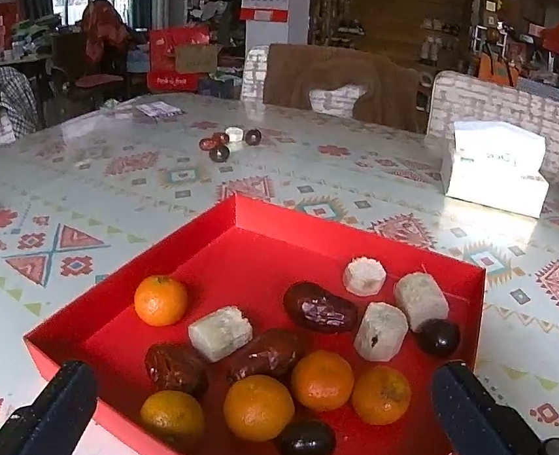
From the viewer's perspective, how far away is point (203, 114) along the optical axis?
2.507 ft

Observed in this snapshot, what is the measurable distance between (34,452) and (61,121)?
3.661 metres

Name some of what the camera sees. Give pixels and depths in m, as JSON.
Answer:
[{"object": "white tissue box", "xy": [496, 171], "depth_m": 0.447}, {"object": "red tray", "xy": [354, 243], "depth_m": 0.328}]

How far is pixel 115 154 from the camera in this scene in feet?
1.842

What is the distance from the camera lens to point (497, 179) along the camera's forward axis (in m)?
0.449

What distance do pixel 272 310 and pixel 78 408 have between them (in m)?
0.201

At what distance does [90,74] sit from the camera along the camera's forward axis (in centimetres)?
311.7

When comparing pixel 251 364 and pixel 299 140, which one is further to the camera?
pixel 299 140

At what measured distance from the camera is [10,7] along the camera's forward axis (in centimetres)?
296.9

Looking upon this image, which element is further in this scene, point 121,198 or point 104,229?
point 121,198

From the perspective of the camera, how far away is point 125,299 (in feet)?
0.878

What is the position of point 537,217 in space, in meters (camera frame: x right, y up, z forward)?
(0.340, 0.017, 0.453)

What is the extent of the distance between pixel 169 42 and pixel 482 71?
212.4 centimetres

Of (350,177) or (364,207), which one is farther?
(350,177)

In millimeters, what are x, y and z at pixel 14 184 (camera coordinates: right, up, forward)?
(-359, 62, 458)

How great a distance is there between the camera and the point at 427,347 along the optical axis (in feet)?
0.798

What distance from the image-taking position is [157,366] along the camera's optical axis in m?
0.206

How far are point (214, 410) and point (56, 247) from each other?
0.770 ft
